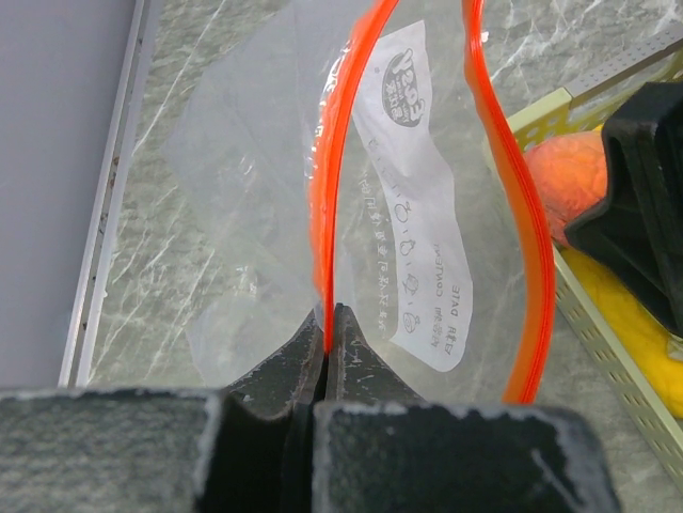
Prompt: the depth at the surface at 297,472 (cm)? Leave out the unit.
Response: 5.3

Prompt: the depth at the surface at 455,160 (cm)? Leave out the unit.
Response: 36.6

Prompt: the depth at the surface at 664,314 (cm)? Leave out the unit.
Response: 18.0

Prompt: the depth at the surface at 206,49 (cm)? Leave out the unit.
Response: 45.4

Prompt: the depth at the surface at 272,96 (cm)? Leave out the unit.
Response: 42.2

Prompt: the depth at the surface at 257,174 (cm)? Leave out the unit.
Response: 40.5

